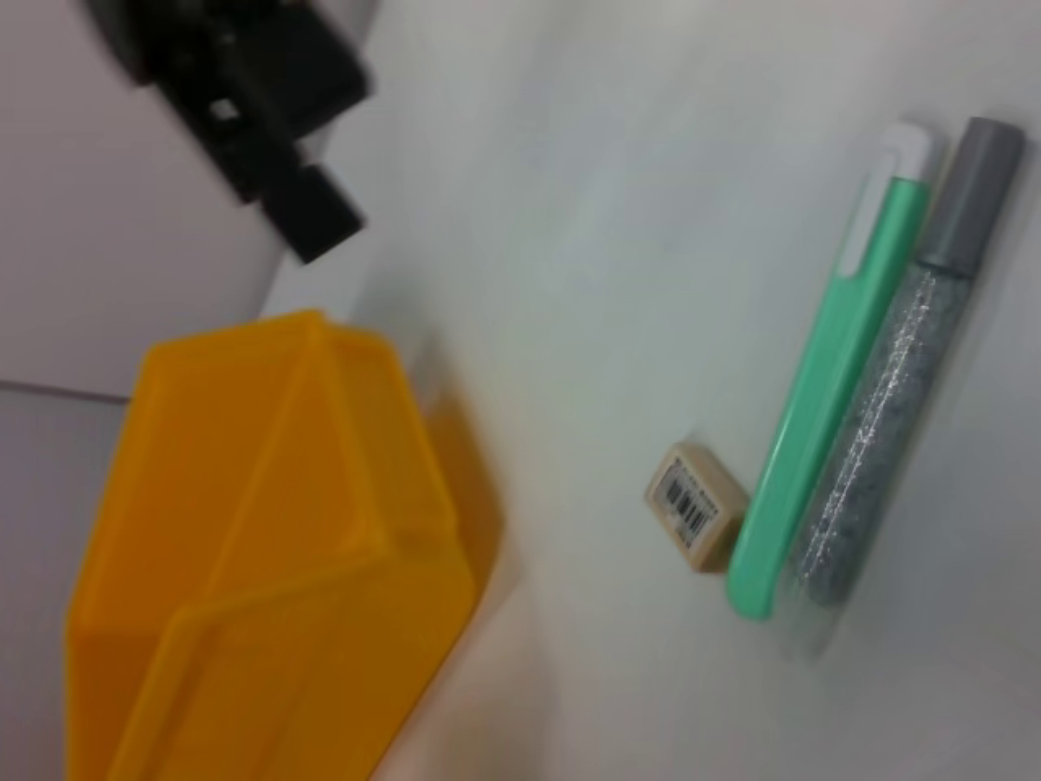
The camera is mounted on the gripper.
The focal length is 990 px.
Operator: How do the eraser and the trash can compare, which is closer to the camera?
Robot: eraser
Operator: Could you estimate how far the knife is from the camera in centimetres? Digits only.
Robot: 23.7
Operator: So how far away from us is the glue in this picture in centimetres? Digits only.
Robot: 22.4
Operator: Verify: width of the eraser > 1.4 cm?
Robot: yes
